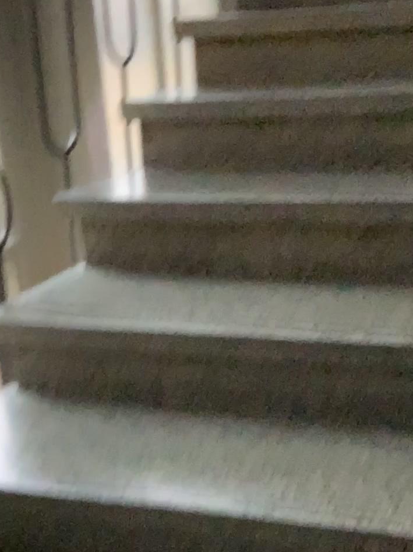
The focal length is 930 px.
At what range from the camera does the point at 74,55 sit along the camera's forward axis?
100 inches

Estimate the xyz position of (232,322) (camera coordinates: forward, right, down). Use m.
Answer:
(1.61, 0.04, 0.08)

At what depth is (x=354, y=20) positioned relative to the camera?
2284 millimetres

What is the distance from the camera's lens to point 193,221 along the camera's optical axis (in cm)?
189

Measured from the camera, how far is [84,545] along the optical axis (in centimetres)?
143

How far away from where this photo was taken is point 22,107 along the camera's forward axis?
99.2 inches

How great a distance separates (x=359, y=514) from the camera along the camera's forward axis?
125 centimetres

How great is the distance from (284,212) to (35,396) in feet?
1.93

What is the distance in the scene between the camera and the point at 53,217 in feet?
8.48

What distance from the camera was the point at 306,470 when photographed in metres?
1.37

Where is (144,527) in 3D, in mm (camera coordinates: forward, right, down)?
(1365, -92, 374)

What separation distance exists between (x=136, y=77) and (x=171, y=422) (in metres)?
1.69

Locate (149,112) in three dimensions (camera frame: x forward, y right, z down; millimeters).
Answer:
(2197, -131, -372)

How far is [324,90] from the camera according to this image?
2.06m
